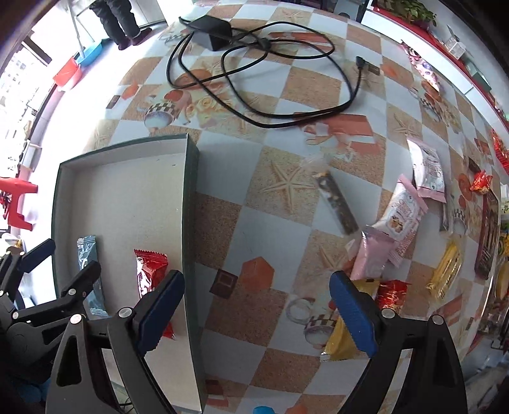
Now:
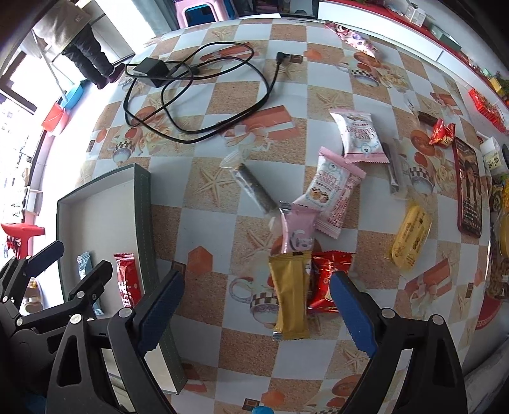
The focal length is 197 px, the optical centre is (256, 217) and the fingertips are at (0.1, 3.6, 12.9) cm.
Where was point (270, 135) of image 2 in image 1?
[353, 145]
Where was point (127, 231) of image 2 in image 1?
[155, 220]
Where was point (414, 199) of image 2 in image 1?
[453, 239]
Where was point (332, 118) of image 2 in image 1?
[407, 145]
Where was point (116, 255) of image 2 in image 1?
[139, 252]
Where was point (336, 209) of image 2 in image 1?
[405, 240]
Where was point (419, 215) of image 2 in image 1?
[456, 254]
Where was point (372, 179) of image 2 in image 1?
[429, 215]
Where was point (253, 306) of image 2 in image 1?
[308, 327]
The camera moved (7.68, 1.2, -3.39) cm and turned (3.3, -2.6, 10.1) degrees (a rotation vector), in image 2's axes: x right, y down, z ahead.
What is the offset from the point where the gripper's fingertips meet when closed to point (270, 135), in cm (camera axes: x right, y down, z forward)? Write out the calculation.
Same point in image 1: (353, 145)
Lens distortion: too large to triangulate
Depth ≈ 20.7 cm
Right of the camera ≈ 1.5 cm
Down from the camera ≈ -9.2 cm
Offset = (right, down, depth) - fingertips = (1.5, -9.2, 20.7) - (0.1, 3.6, 12.9) = (1.4, -12.8, 7.8) cm
Would the fingertips close on that exact spot? no
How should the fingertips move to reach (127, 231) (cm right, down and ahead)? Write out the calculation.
Same point in image 1: (155, 220)
Lens distortion: too large to triangulate
Depth ≈ 20.8 cm
Right of the camera ≈ -16.2 cm
Down from the camera ≈ 1.7 cm
Offset = (right, down, depth) - fingertips = (-16.2, 1.7, 20.8) - (0.1, 3.6, 12.9) = (-16.3, -1.9, 7.9) cm
Would the fingertips close on that exact spot? no
